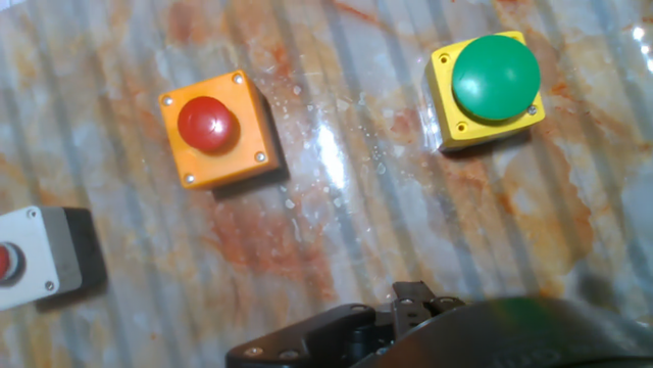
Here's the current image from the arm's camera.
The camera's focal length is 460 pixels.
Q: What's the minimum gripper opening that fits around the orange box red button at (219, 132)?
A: 8.1 centimeters
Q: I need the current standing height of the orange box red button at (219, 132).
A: 8.8 centimeters
